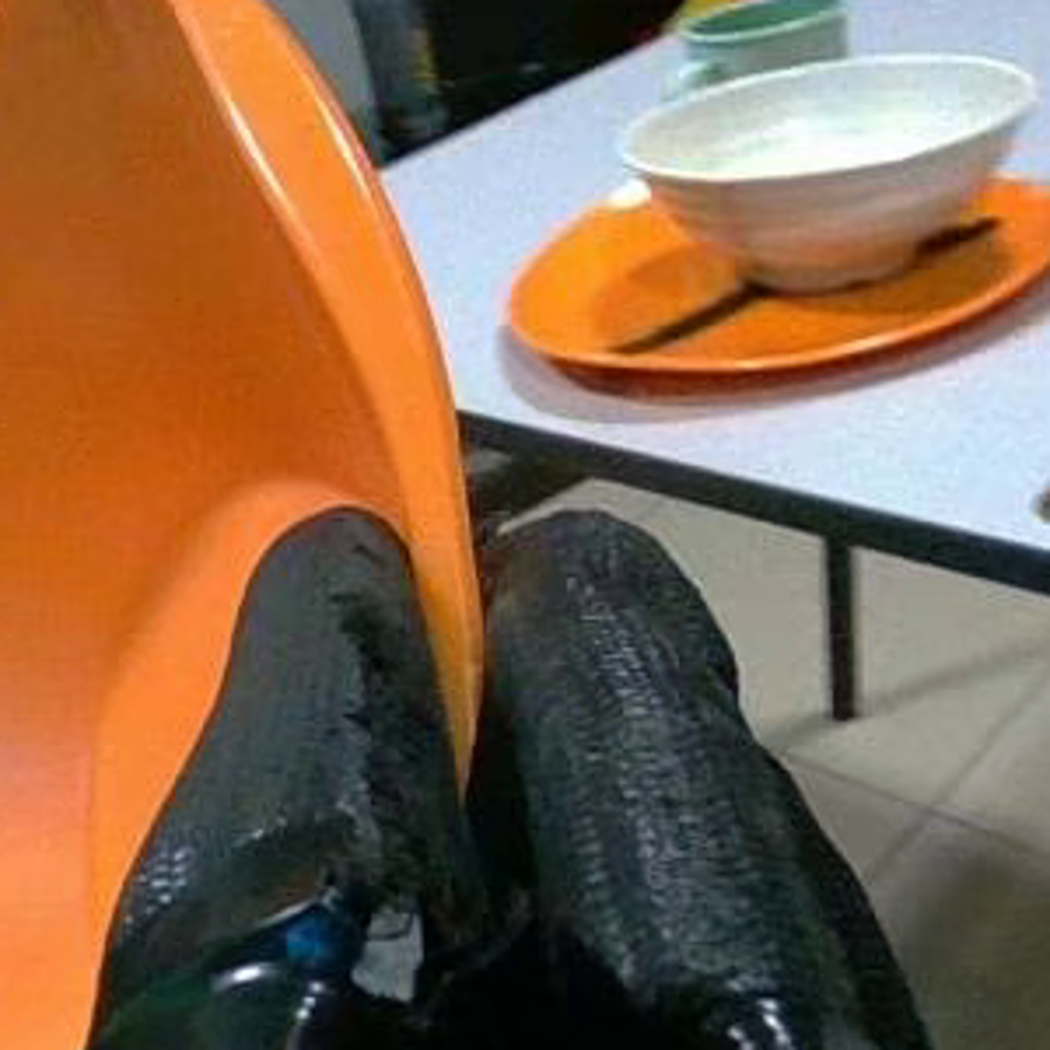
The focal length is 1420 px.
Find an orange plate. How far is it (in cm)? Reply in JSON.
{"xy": [617, 274], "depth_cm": 63.5}
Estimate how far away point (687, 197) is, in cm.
54.4
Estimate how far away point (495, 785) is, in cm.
7.2
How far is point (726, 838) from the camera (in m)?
0.062
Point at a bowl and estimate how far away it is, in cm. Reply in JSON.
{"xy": [813, 183], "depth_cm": 50.5}
